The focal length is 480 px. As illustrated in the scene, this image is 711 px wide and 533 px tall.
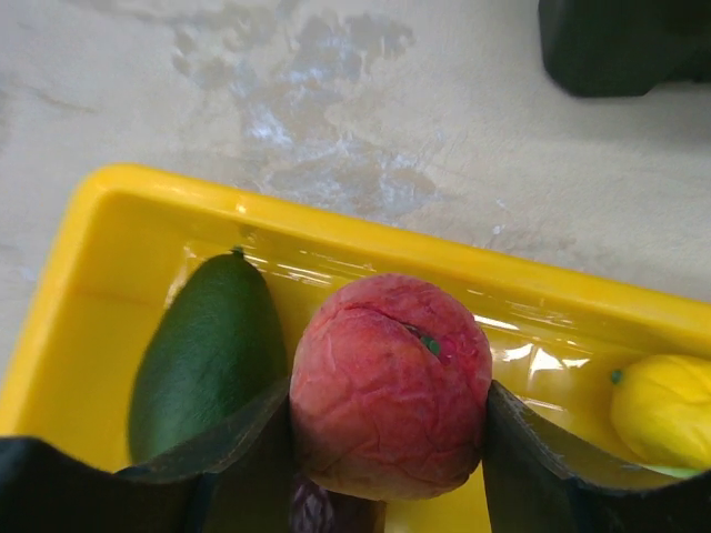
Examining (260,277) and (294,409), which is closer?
(294,409)

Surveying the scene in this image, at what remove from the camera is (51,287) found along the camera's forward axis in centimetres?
18.0

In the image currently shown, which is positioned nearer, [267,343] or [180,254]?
[267,343]

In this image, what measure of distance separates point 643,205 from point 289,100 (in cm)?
18.1

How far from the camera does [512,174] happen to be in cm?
22.7

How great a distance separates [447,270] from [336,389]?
6.4 cm

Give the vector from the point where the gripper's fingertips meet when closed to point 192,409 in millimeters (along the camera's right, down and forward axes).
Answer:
(-66, 11, 24)

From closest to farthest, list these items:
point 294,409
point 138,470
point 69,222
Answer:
point 138,470 → point 294,409 → point 69,222

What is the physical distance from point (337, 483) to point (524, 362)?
11.6 centimetres

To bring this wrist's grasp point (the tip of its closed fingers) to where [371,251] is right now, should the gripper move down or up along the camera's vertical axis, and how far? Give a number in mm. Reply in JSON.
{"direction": "up", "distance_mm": 43}

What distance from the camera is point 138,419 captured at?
17.7 centimetres

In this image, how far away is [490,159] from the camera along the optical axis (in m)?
0.23

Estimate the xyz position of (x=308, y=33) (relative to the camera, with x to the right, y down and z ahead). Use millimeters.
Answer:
(-24, -121, 255)

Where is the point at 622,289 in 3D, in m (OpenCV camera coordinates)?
(0.088, 0.007, 0.151)

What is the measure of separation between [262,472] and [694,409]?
148mm

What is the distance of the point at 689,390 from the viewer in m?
0.16

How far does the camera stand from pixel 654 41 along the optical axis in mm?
161

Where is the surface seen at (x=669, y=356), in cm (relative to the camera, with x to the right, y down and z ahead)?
(11.8, 3.4, 17.0)

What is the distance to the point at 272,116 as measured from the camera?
0.817 ft

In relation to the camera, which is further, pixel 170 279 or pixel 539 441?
pixel 170 279

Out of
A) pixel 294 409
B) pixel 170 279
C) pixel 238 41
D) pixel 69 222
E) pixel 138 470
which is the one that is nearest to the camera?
pixel 138 470

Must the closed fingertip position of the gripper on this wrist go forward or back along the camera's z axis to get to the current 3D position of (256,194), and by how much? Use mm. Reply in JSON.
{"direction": "forward", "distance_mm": 30}

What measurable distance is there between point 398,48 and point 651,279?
0.551ft

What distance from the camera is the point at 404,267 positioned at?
0.554ft

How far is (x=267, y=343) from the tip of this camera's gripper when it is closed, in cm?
6.2

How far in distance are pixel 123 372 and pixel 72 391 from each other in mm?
26

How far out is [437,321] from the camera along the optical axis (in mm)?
126
